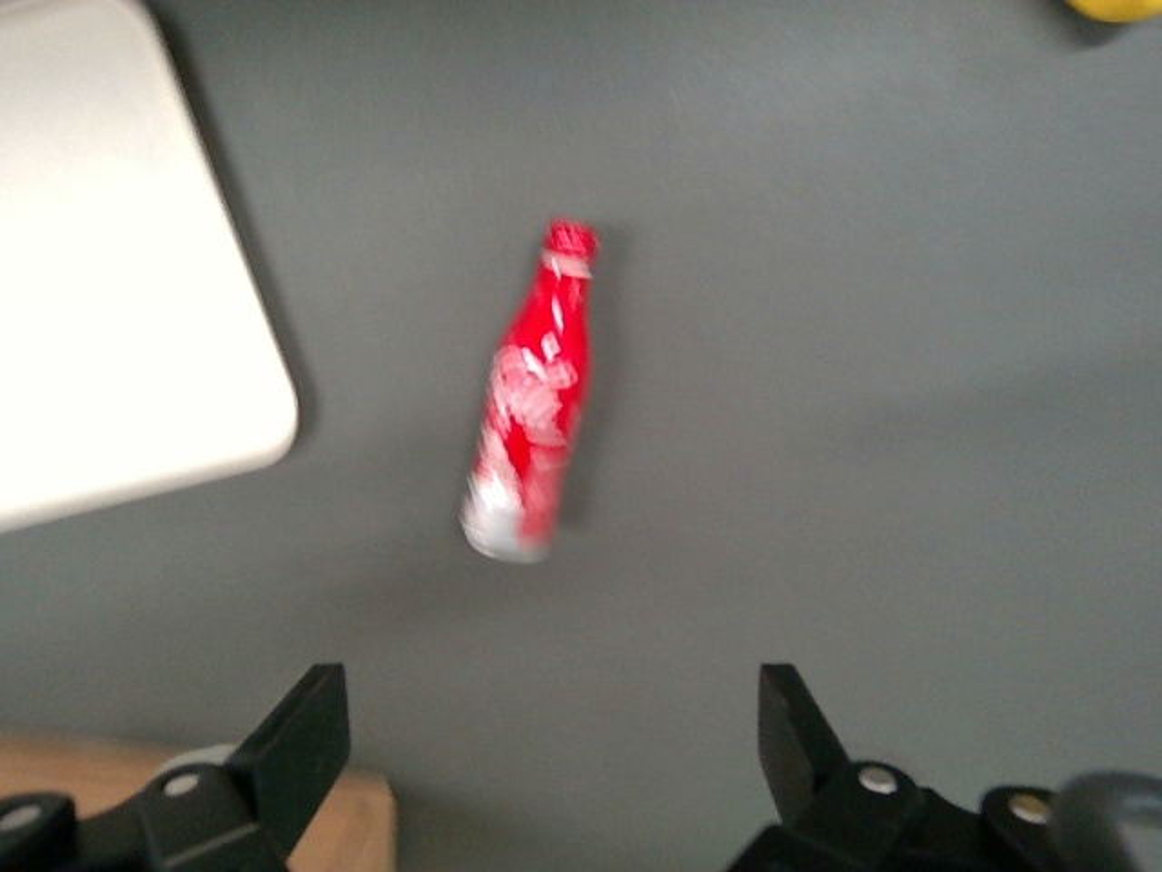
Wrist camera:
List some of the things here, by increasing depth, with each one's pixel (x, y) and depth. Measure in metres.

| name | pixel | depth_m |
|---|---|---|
| red bottle | [540, 366] | 0.376 |
| white tray | [140, 355] | 0.411 |
| wooden block | [354, 831] | 0.473 |

